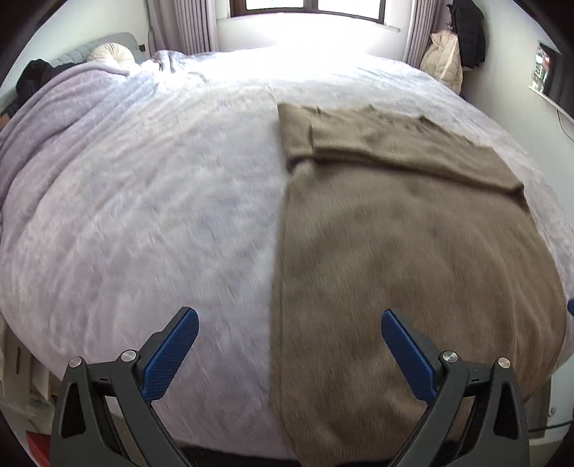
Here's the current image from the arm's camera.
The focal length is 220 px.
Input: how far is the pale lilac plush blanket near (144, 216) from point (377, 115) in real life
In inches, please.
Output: 16 in.
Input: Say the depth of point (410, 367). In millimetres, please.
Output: 69 mm.
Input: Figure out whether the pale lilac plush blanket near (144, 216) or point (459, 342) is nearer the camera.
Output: Point (459, 342).
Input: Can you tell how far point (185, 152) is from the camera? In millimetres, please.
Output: 279 mm.
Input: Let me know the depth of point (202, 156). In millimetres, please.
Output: 268 mm.
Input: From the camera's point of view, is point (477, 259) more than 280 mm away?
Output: Nope.
